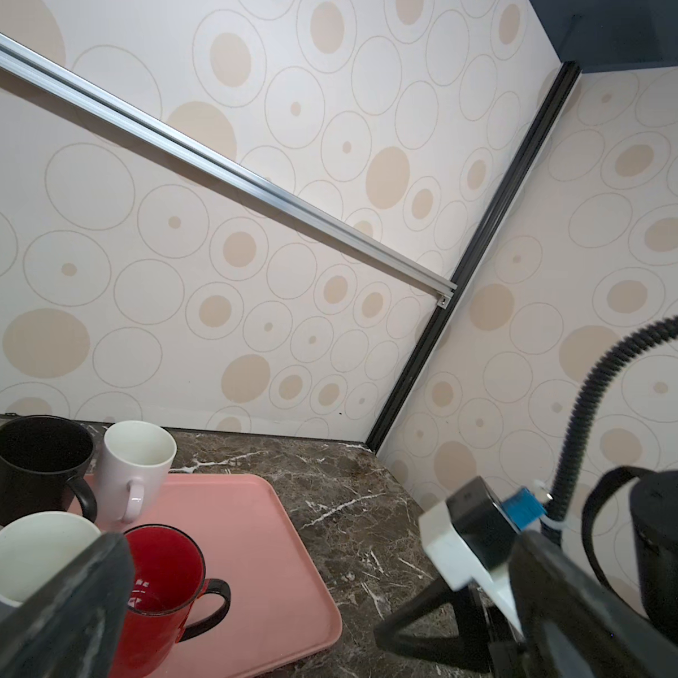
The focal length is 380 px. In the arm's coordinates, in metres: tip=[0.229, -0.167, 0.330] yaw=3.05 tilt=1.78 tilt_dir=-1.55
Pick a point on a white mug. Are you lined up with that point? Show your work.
White mug: at (121, 502)
Spot straight below the gripper: below the picture
Error right in the picture ≈ -0.114 m
Error up in the picture ≈ 0.288 m
Picture right, in the arm's axes = (cos(yaw), sin(yaw)) = (cos(3.05), sin(3.05)) = (-0.996, 0.091)
Picture up, in the arm's axes = (-sin(yaw), cos(yaw)) = (-0.091, -0.996)
Move = error right × picture right + error up × picture up = -0.114 × (-0.996, 0.091) + 0.288 × (-0.091, -0.996) = (0.087, -0.297) m
New position = tip + move = (0.229, -0.167) + (0.087, -0.297) = (0.316, -0.464) m
Length of the move = √(0.087² + (-0.297)²) = 0.309 m
Lined up (within 0.02 m)? 0.309 ≥ 0.02, so no
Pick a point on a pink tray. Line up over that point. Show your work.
Pink tray: at (283, 622)
Spot straight below the gripper: below the picture
Error right in the picture ≈ 0.108 m
Error up in the picture ≈ 0.279 m
Picture right, in the arm's axes = (cos(yaw), sin(yaw)) = (cos(3.05), sin(3.05)) = (-0.996, 0.091)
Picture up, in the arm's axes = (-sin(yaw), cos(yaw)) = (-0.091, -0.996)
Move = error right × picture right + error up × picture up = 0.108 × (-0.996, 0.091) + 0.279 × (-0.091, -0.996) = (-0.133, -0.268) m
New position = tip + move = (0.229, -0.167) + (-0.133, -0.268) = (0.096, -0.435) m
Length of the move = √((-0.133)² + (-0.268)²) = 0.299 m
Already lined up (within 0.02 m)? 0.299 ≥ 0.02, so no
